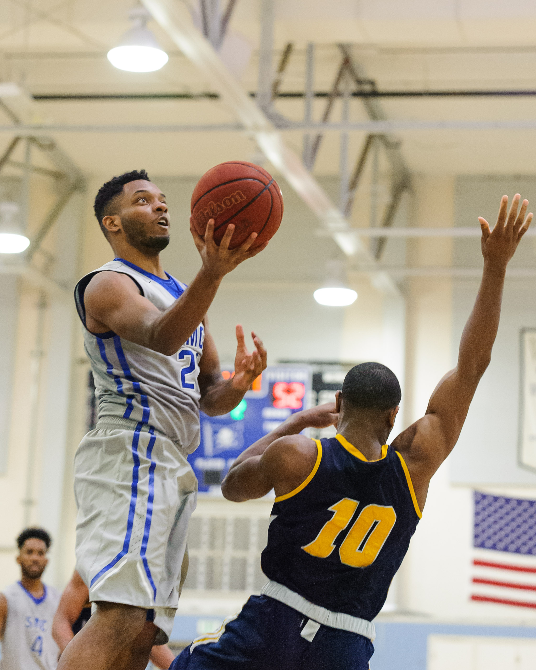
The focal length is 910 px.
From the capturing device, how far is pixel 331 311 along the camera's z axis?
1330 centimetres

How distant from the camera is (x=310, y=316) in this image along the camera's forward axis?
13352mm

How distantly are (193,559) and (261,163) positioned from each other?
6169mm

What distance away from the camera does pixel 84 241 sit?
45.9ft

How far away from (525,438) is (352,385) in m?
10.1

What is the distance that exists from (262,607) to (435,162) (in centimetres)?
1103

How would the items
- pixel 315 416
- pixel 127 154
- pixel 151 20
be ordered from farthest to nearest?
pixel 127 154
pixel 151 20
pixel 315 416

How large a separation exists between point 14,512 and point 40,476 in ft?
2.05

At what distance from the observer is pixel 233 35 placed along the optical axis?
8.06 m

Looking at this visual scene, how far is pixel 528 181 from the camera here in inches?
518

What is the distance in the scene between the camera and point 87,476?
3.10 m

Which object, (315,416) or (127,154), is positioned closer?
(315,416)

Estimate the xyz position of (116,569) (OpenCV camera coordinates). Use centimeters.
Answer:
(-48, 74, 286)

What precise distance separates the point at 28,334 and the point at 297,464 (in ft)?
37.8

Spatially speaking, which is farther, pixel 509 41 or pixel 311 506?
pixel 509 41

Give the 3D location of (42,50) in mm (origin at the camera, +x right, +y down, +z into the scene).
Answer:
(-2611, -3297, 10570)

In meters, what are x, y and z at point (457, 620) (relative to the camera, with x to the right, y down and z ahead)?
(2.50, 3.76, 12.03)

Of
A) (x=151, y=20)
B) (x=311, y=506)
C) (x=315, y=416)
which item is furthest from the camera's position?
(x=151, y=20)

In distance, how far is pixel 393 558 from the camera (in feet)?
9.63

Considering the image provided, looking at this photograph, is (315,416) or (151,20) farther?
(151,20)

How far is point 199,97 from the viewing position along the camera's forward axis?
36.4ft

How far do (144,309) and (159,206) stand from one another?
574mm

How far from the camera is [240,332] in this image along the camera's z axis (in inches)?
128
